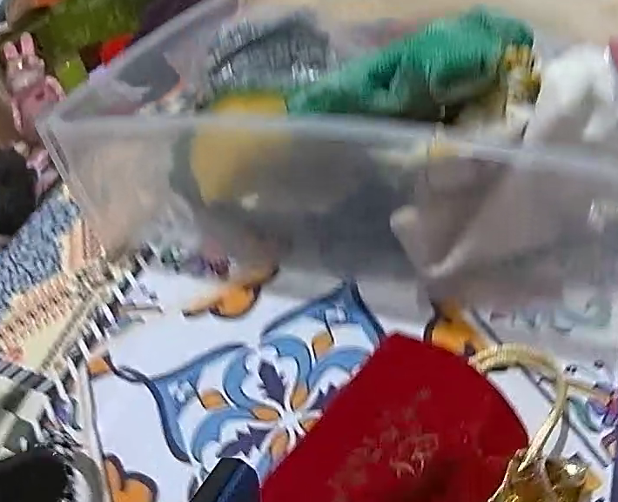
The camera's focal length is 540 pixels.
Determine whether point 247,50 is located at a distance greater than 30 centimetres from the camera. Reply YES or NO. NO.
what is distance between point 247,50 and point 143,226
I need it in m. 0.092
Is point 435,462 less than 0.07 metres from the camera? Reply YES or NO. NO.
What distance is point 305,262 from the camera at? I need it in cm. 21.0
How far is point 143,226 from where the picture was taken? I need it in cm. 24.7
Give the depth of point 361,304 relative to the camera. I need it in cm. 20.0
